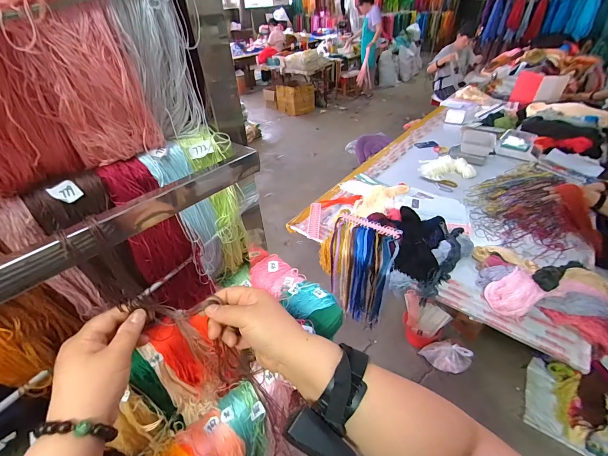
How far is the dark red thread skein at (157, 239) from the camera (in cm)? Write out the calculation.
Opposite edges: (116, 162), (190, 306)
Actual span ≈ 23.1 cm
Span in the image = √((190 − 116)² + (306 − 162)²) = 162 px
Focal length ≈ 280 px
Distance from the camera = focal length × actual span / span in the image = 280 × 23.1 / 162 = 39.9 cm
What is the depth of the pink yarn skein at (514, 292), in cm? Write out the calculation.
Opposite edges: (491, 308), (531, 274)
Actual span ≈ 18.4 cm
Span in the image = √((531 − 491)² + (308 − 274)²) = 52 px
Distance from the camera = focal length × actual span / span in the image = 280 × 18.4 / 52 = 99.1 cm
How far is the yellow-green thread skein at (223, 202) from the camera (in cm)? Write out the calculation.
Opposite edges: (195, 128), (242, 263)
Actual span ≈ 23.6 cm
Span in the image = √((242 − 195)² + (263 − 128)²) = 143 px
Distance from the camera = focal length × actual span / span in the image = 280 × 23.6 / 143 = 46.2 cm
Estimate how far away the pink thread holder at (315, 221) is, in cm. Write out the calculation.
Opposite edges: (316, 202), (313, 239)
Actual span ≈ 19.5 cm
Span in the image = √((316 − 313)² + (239 − 202)²) = 37 px
Distance from the camera = focal length × actual span / span in the image = 280 × 19.5 / 37 = 147.6 cm
